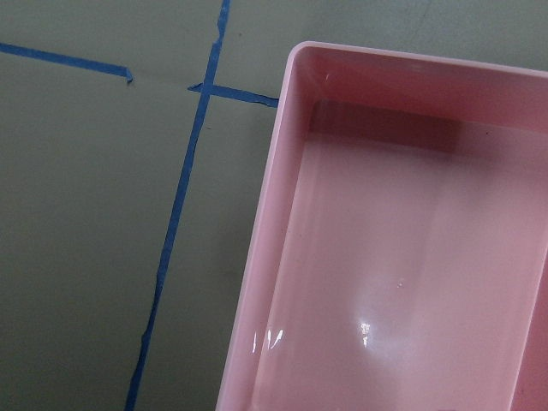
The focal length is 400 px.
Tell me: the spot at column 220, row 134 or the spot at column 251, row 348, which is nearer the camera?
the spot at column 251, row 348
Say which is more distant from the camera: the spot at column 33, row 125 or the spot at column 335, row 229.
the spot at column 33, row 125
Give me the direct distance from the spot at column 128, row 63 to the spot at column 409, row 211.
315 millimeters
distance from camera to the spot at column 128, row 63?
409 millimeters
